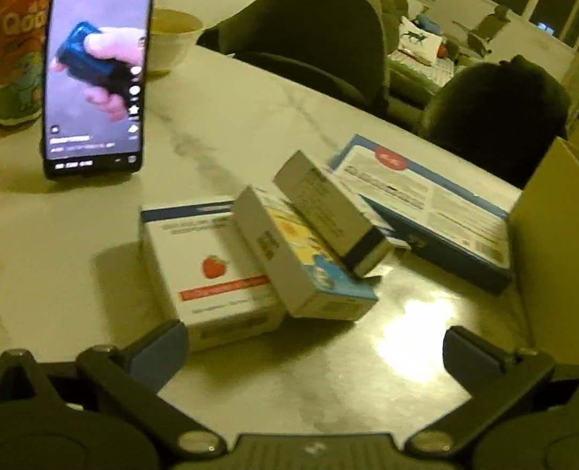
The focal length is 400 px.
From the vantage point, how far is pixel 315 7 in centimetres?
101.5

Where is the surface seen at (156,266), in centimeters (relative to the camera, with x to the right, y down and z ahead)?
(-6.9, 1.6, 19.9)

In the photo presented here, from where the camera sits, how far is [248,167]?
1.096 feet

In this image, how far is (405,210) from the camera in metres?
0.309

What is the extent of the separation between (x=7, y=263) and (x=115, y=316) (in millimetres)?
81

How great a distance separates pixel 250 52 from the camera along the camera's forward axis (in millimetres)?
1148

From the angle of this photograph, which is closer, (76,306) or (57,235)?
(76,306)

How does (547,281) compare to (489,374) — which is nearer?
(489,374)

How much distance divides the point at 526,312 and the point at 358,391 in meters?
0.179

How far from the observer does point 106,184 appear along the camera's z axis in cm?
27.0

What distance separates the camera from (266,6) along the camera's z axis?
1016mm

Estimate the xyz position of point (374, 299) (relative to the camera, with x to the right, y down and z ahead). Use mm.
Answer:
(49, 38, 228)

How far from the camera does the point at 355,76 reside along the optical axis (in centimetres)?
110.1

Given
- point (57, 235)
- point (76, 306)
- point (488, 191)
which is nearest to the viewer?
point (76, 306)

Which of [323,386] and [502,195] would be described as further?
[502,195]

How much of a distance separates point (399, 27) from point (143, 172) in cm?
300.7

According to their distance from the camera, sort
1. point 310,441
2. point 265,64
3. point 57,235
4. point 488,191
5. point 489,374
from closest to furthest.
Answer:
point 310,441, point 489,374, point 57,235, point 488,191, point 265,64

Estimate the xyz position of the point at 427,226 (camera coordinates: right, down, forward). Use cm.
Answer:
(10.9, -0.7, 30.2)

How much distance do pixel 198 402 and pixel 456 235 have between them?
234 millimetres

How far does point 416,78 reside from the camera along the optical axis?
3.769ft

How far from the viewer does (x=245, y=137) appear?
36.7cm

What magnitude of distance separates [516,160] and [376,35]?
513 millimetres

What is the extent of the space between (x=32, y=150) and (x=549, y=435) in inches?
13.89
